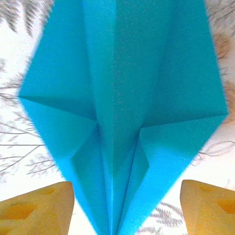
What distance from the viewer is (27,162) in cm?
15.0

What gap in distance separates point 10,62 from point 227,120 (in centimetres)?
16.6

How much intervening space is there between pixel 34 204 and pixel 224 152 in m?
0.121

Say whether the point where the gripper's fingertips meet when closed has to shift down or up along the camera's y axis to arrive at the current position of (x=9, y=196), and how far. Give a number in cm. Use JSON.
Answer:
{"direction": "down", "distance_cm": 2.7}

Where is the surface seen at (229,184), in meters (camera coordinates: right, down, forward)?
(0.080, 0.048, 0.131)

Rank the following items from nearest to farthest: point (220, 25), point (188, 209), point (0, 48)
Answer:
point (188, 209), point (220, 25), point (0, 48)

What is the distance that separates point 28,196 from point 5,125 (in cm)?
9.5

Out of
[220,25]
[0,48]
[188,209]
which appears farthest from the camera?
[0,48]

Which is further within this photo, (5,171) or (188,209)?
(5,171)

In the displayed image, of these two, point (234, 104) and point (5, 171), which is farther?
point (5, 171)

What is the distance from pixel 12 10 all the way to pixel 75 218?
0.542 feet

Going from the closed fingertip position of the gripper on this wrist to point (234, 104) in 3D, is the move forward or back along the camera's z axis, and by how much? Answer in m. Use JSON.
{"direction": "forward", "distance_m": 0.036}

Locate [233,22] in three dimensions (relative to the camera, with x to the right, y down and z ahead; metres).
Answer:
(0.080, -0.065, 0.127)

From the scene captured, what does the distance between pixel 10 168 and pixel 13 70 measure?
0.076 metres

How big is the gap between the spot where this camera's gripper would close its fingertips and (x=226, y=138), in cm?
8.3

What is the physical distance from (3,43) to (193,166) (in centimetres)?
17.0

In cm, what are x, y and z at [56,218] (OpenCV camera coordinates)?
(-2.3, 3.8, 7.3)

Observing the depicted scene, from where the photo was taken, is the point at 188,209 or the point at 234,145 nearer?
the point at 188,209

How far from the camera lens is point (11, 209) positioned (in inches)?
2.74

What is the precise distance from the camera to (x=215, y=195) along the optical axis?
7.1cm

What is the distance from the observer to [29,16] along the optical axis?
0.476 feet

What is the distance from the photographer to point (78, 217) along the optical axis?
0.479ft

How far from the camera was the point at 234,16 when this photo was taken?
126 millimetres

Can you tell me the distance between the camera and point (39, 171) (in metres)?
0.149

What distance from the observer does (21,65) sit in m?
0.147

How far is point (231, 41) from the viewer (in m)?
0.127

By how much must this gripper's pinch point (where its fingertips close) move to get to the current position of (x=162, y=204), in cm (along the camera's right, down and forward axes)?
(2.8, 2.8, 4.4)
